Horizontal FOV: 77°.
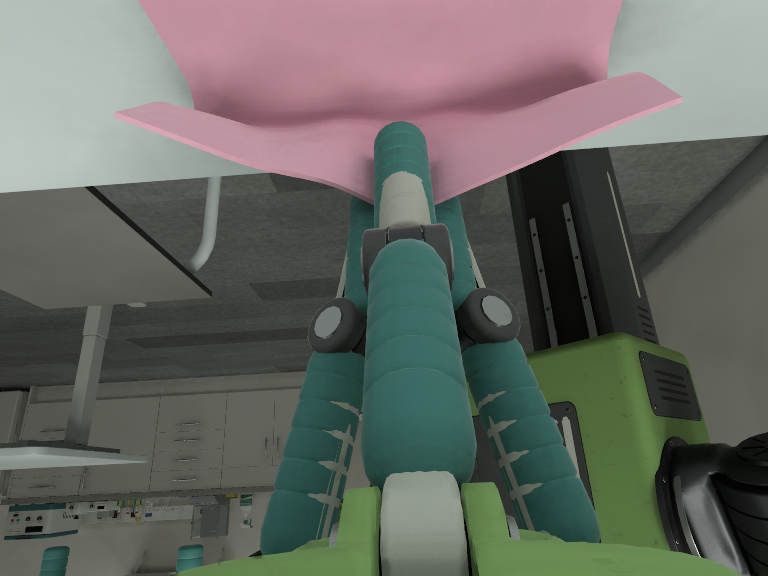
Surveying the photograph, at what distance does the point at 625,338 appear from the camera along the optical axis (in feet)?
1.434

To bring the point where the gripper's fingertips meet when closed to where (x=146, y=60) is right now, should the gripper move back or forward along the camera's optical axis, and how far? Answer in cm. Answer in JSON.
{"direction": "forward", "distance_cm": 2.3}

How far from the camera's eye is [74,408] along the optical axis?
1868 millimetres

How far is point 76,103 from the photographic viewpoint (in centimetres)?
16.9

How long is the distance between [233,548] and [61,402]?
185.6cm

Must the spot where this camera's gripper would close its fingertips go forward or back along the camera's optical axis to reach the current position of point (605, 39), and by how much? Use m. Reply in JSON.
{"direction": "forward", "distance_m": 0.021}

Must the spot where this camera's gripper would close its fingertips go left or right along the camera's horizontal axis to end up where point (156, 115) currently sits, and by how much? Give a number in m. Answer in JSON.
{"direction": "left", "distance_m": 0.060}

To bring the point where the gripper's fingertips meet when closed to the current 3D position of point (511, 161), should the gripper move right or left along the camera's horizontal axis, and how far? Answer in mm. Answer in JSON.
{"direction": "right", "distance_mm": 25}

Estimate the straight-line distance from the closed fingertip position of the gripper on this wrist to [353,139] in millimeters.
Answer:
22

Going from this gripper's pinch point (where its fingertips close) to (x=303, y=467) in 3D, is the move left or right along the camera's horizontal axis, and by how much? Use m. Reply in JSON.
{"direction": "left", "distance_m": 0.021}

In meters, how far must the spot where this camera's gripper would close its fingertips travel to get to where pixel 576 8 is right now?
0.077

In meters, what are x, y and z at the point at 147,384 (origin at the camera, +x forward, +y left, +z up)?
(4.067, 1.977, -0.807)

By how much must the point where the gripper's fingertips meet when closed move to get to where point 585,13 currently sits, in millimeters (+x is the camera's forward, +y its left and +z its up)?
(13, -54, 56)

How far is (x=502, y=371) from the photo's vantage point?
9.9cm

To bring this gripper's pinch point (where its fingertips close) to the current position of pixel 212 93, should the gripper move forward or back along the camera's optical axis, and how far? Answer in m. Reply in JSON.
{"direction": "forward", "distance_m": 0.032}

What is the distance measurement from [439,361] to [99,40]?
0.151 m

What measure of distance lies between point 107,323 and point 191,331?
0.837m

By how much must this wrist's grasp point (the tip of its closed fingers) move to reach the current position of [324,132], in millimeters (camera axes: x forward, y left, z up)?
(6, 22, 19)

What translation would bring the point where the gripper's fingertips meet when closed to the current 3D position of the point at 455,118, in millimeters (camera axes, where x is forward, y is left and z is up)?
(17, -16, 26)

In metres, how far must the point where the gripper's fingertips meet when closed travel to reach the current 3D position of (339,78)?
0.057
